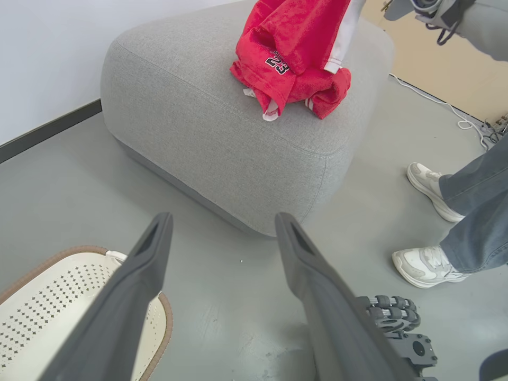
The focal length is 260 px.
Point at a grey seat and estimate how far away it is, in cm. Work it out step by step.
Position in the image: (257, 167)
Edges: (111, 45), (356, 146)
Size in the image = √((356 - 111)² + (146 - 45)²) = 265 px
Real size ≈ 52.9 cm
Distance = focal length · real size / size in the image = 260 · 52.9 / 265 = 51.9 cm
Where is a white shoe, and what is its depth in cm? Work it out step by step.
Position in the image: (424, 266)
Edges: (426, 247), (433, 285)
Size in the image = √((433 - 426)² + (285 - 247)²) = 39 px
Real size ≈ 10.8 cm
Distance = focal length · real size / size in the image = 260 · 10.8 / 39 = 72.0 cm
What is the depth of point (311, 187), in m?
0.459
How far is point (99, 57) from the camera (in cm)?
72.8
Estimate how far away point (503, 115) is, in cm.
157.9
